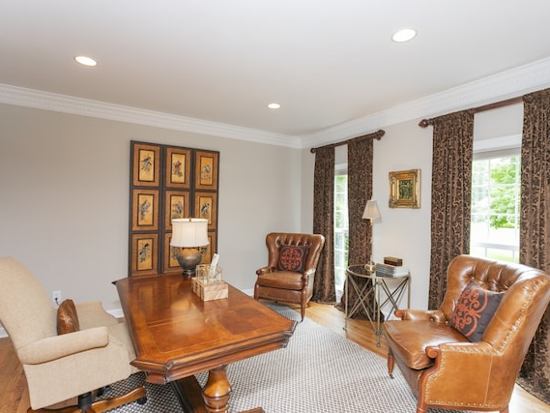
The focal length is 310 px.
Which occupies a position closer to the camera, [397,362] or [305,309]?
[397,362]

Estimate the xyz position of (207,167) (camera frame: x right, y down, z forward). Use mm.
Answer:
(-964, -552, 4388)

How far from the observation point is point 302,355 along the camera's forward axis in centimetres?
284

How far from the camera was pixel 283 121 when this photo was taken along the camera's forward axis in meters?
4.26

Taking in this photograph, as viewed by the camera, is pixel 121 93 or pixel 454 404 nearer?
pixel 454 404

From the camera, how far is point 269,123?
4.37 meters

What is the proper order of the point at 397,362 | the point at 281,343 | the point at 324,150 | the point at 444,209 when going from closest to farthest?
the point at 281,343 → the point at 397,362 → the point at 444,209 → the point at 324,150

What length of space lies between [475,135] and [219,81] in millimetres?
2503

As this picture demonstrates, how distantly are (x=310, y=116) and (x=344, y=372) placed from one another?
297 cm

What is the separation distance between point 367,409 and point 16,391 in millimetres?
2562

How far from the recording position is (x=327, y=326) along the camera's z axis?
3572 mm

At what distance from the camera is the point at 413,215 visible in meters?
3.43

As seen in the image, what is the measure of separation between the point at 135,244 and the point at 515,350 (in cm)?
384

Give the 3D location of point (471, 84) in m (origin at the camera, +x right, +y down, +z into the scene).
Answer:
(1.86, -1.16, 2.85)

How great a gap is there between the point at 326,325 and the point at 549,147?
273 centimetres

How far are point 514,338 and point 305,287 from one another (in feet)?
7.45

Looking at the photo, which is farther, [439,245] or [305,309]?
[305,309]

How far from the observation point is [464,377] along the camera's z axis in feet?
5.77

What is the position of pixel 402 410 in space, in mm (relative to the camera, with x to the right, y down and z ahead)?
(870, 1389, 2057)

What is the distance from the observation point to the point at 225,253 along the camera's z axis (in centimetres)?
458

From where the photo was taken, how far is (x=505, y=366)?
1.76 meters

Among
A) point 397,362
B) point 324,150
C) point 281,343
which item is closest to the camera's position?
point 281,343

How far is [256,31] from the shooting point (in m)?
2.08
